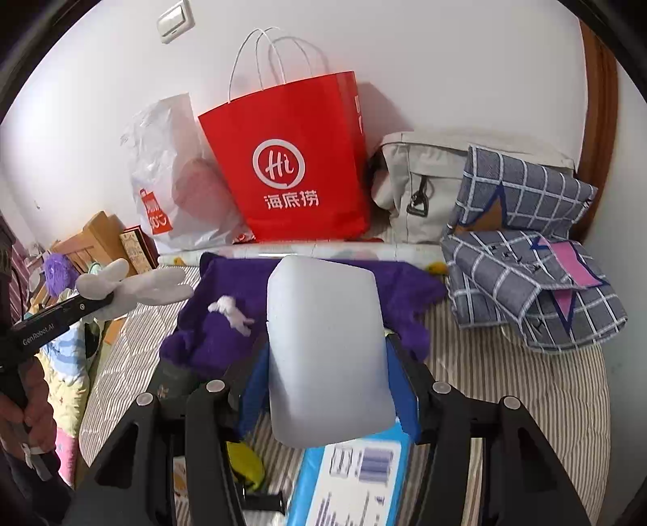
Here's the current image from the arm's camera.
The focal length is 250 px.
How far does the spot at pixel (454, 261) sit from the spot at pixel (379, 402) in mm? Looks like 247 millimetres.
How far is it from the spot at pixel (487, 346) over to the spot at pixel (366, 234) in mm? They're about 269 millimetres apart.
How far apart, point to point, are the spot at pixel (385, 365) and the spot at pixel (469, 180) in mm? About 269 millimetres, straight-line.
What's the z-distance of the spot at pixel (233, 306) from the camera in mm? The depth is 354 millimetres.
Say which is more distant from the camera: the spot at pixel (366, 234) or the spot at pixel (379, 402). The spot at pixel (366, 234) is the farther one.
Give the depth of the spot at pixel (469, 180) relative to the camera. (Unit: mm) The depth is 260 millimetres.
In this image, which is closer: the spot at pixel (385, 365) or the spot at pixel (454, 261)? Should be the spot at pixel (385, 365).
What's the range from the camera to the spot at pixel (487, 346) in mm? 260 millimetres.
